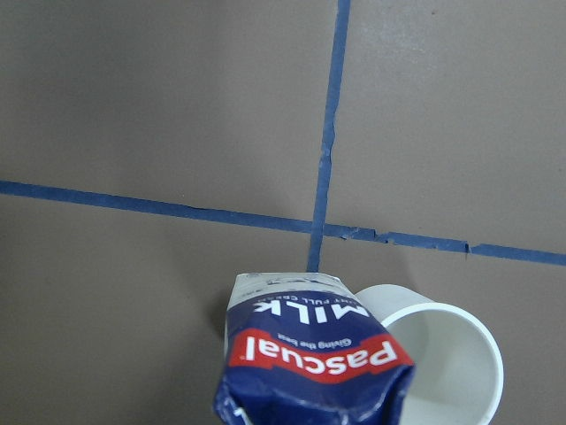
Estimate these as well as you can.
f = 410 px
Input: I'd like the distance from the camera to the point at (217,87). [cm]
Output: ~31.8 centimetres
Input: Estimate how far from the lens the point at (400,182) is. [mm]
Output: ~334 millimetres
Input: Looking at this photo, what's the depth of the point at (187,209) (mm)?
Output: ~317 millimetres
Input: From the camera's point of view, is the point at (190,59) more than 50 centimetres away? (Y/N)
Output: N
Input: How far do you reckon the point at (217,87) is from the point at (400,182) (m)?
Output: ~0.163 metres
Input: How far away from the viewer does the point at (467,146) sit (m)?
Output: ~0.340 metres
